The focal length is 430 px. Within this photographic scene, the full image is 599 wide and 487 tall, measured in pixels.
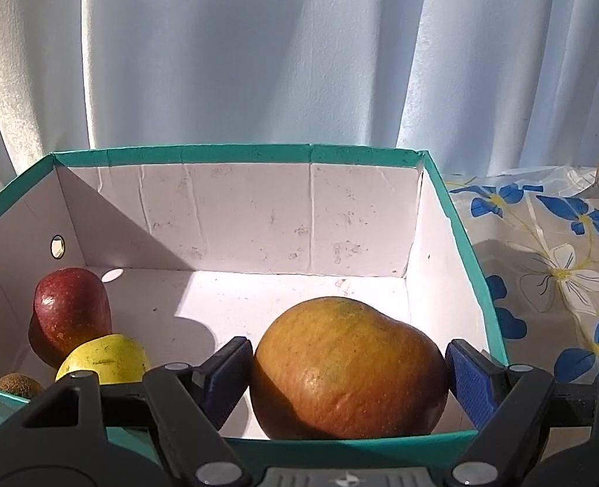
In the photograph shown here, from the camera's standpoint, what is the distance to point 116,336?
0.217m

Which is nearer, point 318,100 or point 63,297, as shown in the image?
point 63,297

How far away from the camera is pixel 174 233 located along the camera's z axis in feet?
1.078

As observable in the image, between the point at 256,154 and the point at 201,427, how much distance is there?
0.771 ft

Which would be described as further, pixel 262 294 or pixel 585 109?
pixel 585 109

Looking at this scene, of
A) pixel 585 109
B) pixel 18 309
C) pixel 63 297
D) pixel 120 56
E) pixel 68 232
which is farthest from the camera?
pixel 585 109

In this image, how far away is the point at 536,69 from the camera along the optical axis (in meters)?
0.392

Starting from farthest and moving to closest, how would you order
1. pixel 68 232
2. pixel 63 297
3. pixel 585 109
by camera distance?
pixel 585 109
pixel 68 232
pixel 63 297

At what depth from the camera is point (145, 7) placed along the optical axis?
35.6cm

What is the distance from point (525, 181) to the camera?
0.464 metres

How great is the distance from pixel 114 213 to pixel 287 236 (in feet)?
0.458

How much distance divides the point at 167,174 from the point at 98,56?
0.609 feet

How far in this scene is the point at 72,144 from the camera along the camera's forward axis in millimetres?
442

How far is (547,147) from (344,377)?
1.546ft

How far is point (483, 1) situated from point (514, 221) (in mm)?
227

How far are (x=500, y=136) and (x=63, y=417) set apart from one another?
491mm

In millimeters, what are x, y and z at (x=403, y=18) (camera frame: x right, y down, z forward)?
(100, -226, 387)

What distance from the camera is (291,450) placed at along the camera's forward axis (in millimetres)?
103

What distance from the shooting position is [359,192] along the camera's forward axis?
295mm

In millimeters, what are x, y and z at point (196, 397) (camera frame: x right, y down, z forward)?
(-24, 35, 93)

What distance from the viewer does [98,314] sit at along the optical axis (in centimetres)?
23.7

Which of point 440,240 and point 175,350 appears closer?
point 440,240

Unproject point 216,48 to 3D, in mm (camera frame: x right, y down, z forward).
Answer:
(-86, -192, 397)
